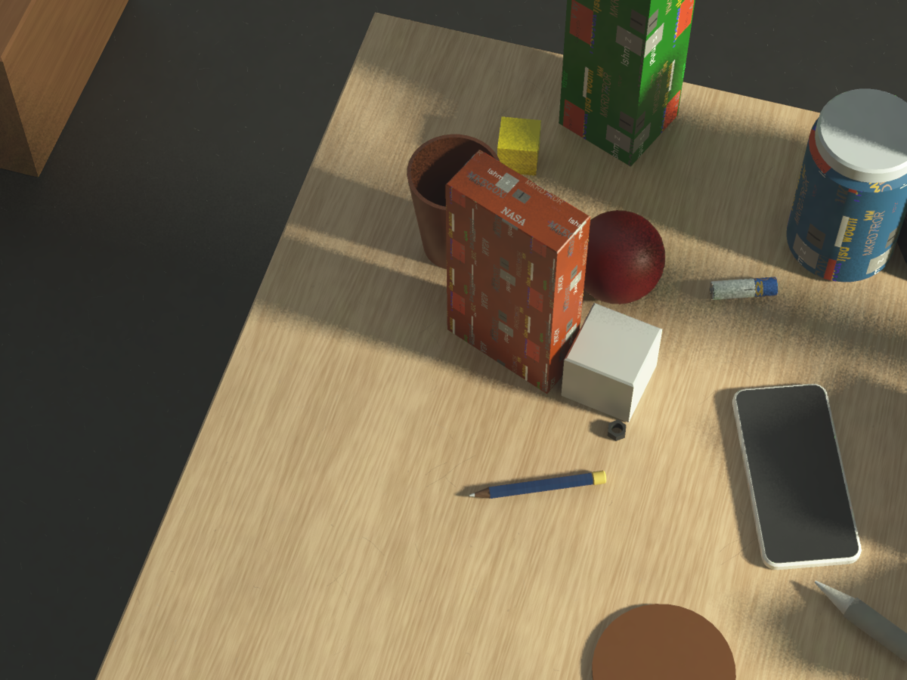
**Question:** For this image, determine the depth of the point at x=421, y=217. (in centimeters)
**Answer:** 146

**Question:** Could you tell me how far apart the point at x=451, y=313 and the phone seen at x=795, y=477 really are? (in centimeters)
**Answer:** 28

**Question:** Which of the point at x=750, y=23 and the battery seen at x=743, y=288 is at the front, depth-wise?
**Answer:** battery seen at x=743, y=288

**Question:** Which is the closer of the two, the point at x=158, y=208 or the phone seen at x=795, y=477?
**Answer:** phone seen at x=795, y=477

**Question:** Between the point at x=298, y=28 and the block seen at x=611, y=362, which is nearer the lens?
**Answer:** block seen at x=611, y=362

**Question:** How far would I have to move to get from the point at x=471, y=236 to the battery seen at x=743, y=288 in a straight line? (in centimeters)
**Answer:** 25

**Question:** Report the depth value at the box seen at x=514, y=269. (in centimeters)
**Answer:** 134

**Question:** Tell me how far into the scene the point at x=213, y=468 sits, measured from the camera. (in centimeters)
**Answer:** 142

